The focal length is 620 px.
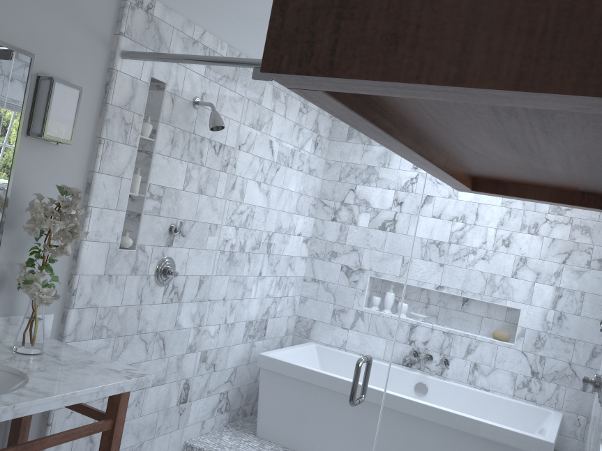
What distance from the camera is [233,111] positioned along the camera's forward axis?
22.0ft

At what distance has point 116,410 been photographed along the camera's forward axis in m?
2.46

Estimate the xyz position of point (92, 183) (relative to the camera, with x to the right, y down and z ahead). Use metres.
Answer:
(-0.97, -0.19, 2.90)

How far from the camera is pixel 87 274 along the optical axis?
5.51 meters

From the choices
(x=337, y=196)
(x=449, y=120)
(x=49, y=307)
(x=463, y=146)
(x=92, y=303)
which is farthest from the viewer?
(x=337, y=196)

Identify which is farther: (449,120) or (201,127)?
(201,127)

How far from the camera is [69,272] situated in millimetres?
2909

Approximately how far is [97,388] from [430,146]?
1.93 metres

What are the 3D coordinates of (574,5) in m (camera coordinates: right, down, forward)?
(0.15, -0.12, 0.34)

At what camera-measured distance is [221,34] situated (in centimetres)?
344

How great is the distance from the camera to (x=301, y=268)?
21.7 ft

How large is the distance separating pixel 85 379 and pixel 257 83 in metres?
5.16

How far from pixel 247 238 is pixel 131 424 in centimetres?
205

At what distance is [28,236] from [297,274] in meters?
4.07

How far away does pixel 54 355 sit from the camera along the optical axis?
257 centimetres

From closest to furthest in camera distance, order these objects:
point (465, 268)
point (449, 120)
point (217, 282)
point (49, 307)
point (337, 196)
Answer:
point (449, 120) < point (49, 307) < point (217, 282) < point (465, 268) < point (337, 196)

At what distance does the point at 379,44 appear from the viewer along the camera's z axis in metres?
0.39

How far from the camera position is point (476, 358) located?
5855mm

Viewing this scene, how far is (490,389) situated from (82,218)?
4.27m

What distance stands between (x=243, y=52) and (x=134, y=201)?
2667mm

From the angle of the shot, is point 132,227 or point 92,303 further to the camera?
point 132,227

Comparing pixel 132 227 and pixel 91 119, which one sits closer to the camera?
pixel 91 119

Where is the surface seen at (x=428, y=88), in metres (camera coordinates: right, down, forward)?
(0.08, -0.09, 0.39)
